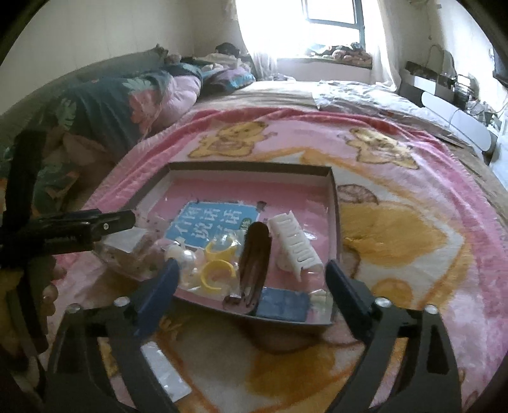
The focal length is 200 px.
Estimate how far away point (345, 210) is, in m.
0.254
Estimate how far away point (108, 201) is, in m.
0.357
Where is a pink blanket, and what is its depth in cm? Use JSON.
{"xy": [397, 241], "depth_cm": 19.9}
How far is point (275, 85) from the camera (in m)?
1.151
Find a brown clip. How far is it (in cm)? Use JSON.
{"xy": [252, 257], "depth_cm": 20.5}
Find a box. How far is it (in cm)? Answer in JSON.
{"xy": [333, 190], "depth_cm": 24.5}
